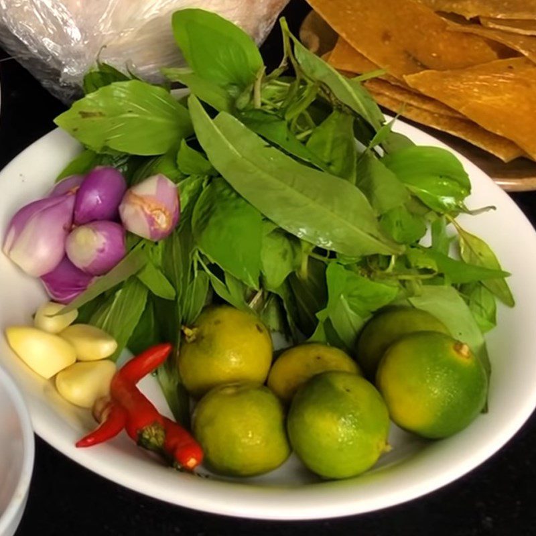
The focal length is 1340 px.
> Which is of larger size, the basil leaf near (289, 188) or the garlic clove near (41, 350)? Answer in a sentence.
Of the basil leaf near (289, 188) and the garlic clove near (41, 350), the bigger one in real life is the basil leaf.
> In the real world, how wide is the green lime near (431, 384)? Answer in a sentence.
Width-wise, the green lime near (431, 384) comes in at 1.7 inches.
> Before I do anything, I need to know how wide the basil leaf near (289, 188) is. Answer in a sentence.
The real-world width of the basil leaf near (289, 188) is close to 1.0 inches.
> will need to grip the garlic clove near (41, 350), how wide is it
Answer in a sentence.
The breadth of the garlic clove near (41, 350) is about 0.6 inches.
